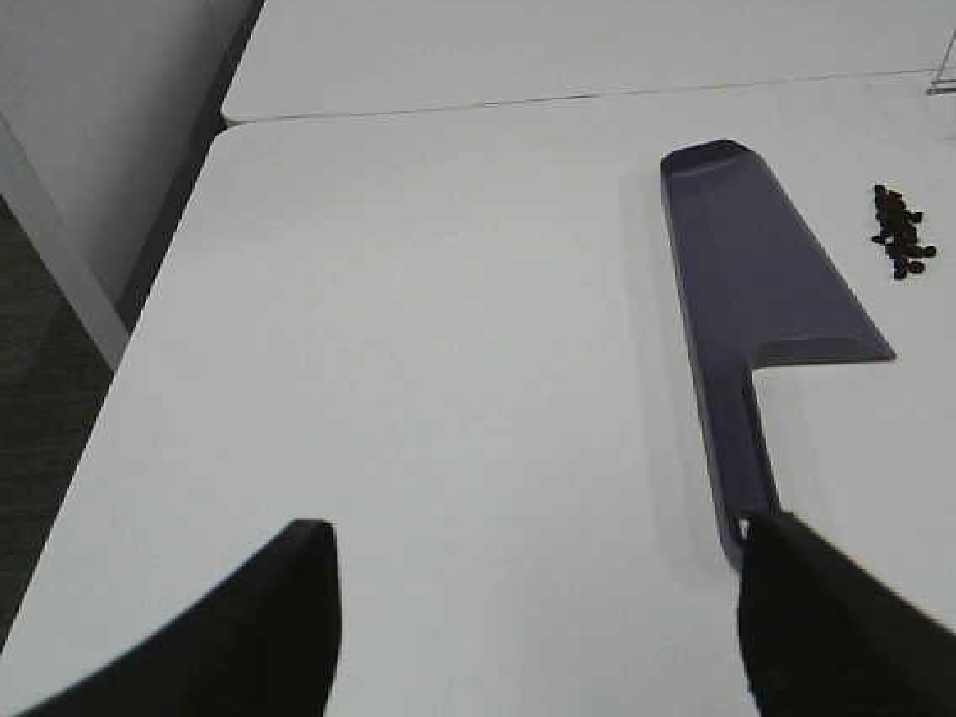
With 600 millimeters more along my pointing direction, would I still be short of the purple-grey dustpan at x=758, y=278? Nope.
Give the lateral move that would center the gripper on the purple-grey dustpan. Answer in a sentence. Seen from the wrist camera, the purple-grey dustpan is offset from the fingertips by 146 millimeters right.
